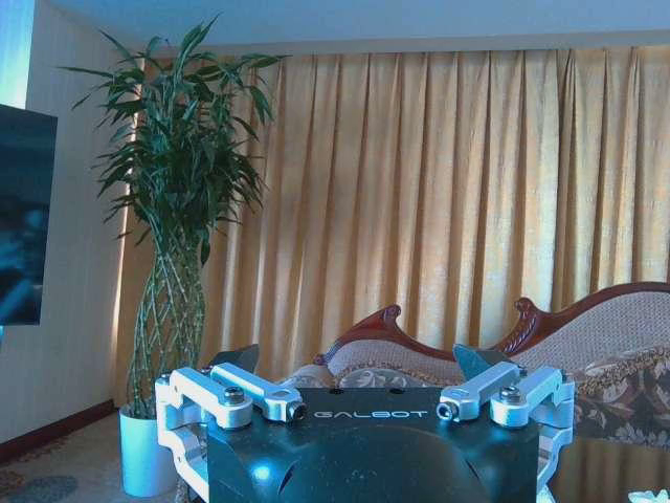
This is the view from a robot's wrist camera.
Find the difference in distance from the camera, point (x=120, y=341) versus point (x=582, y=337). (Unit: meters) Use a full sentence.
Behind point (x=582, y=337), at a greater camera distance, sits point (x=120, y=341), by 1.00 m.
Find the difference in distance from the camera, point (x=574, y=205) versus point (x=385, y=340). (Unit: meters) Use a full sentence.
Behind point (x=385, y=340), at a greater camera distance, sits point (x=574, y=205), by 0.43 m.
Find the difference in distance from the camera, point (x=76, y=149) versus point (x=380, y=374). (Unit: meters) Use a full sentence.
Behind point (x=380, y=374), at a greater camera distance, sits point (x=76, y=149), by 0.70 m.
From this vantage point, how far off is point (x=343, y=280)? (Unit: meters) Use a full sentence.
The z-distance from the camera to point (x=343, y=280) is 2.48 m.
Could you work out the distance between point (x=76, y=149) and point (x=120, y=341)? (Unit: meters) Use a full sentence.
In the real scene, point (x=76, y=149) and point (x=120, y=341) are separated by 1.21 m, point to point.
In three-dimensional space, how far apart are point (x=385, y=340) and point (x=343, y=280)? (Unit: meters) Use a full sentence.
The distance separating point (x=385, y=340) and point (x=343, y=280) is roughly 0.70 m.
